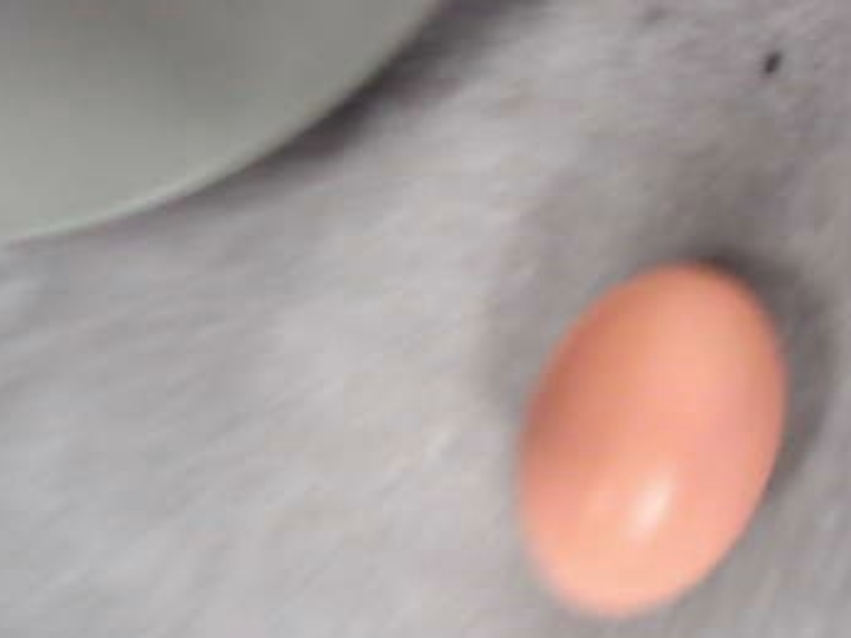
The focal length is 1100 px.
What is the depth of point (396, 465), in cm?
22.2
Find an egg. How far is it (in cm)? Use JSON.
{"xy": [656, 438], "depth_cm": 17.7}
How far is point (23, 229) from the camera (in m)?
0.188
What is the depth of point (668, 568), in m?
0.183
